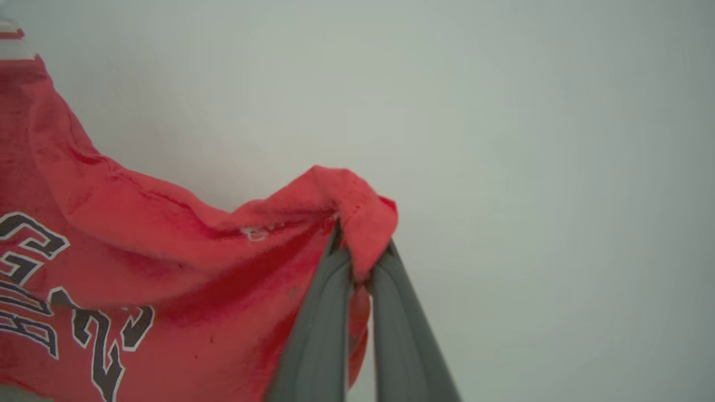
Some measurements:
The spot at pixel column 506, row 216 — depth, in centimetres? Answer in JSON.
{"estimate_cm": 32}
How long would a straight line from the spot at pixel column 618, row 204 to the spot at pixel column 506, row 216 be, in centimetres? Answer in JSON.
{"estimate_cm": 11}
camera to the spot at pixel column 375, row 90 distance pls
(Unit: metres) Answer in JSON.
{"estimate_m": 0.31}
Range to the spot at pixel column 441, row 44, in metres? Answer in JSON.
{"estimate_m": 0.29}
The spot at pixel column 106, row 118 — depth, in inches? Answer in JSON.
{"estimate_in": 16}
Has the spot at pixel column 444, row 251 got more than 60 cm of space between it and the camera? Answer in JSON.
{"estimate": false}
